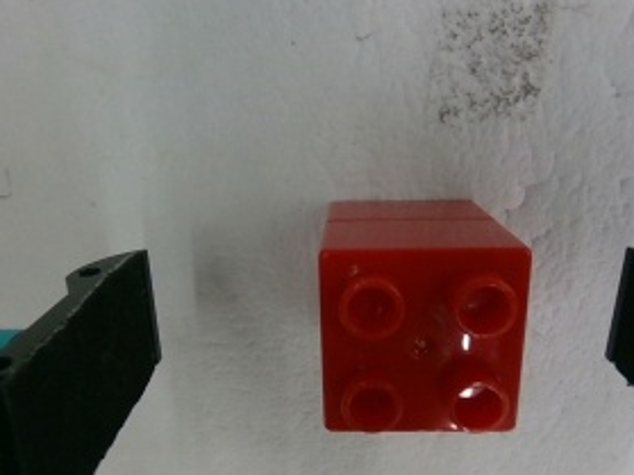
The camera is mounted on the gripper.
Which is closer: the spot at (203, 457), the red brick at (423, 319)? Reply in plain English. Weighing the spot at (203, 457) against the red brick at (423, 319) for camera distance, the nearer is the red brick at (423, 319).
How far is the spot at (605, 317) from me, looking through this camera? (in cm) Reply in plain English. The range from the camera to the spot at (605, 317) is 11.6 centimeters.
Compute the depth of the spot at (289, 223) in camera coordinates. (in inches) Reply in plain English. The depth of the spot at (289, 223) is 4.5 inches.
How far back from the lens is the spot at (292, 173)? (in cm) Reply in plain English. From where the picture was taken, the spot at (292, 173) is about 11.2 centimeters away.
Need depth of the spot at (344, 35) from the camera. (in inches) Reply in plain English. In camera coordinates, the spot at (344, 35) has a depth of 4.1 inches.
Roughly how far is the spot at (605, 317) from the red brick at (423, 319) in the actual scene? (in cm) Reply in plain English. The real-world distance between the spot at (605, 317) and the red brick at (423, 319) is approximately 6.9 centimeters.
